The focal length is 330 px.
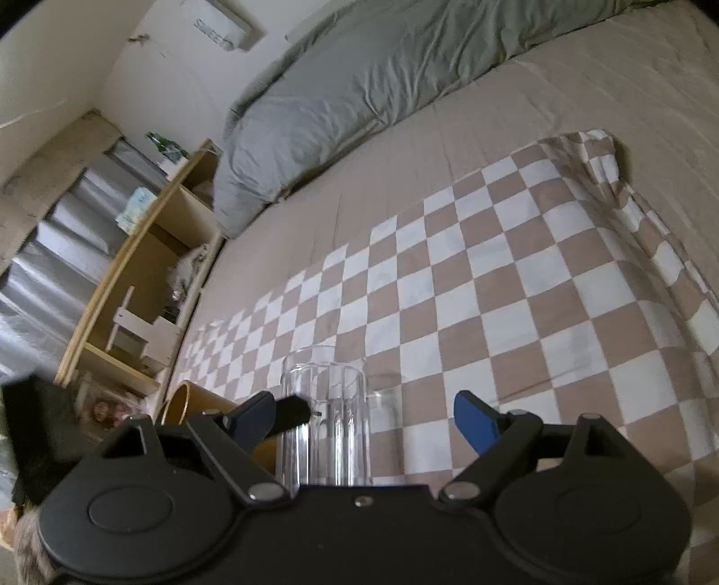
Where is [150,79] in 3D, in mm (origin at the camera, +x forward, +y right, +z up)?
(932, -924, 990)

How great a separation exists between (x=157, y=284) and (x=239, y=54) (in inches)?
36.96

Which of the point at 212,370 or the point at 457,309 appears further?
the point at 212,370

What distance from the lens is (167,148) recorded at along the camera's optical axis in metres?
1.156

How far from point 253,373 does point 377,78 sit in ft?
2.541

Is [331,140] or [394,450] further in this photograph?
[331,140]

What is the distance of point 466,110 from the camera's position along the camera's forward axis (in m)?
0.606

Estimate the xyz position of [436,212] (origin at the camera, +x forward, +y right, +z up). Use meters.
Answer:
(0.354, 0.075, 0.111)

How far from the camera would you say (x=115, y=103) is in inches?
38.66

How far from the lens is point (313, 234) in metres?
0.734

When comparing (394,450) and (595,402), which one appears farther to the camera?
(394,450)

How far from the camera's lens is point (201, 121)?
1138 millimetres

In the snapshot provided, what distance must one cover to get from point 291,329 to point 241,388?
118 mm

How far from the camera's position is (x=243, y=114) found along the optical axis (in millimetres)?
1014

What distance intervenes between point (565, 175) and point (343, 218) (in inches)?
19.20

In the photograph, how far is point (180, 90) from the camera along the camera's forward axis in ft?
3.298

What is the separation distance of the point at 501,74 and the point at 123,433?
873 millimetres

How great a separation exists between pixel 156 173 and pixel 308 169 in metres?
0.968

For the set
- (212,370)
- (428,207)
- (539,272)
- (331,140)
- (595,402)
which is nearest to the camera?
(595,402)

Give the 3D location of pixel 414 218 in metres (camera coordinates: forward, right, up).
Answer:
(0.376, 0.054, 0.110)

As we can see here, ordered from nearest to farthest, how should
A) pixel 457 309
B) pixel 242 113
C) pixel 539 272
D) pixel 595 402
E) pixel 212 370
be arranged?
pixel 595 402
pixel 539 272
pixel 457 309
pixel 212 370
pixel 242 113

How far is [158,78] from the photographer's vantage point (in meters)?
0.939

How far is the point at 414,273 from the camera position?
331 millimetres
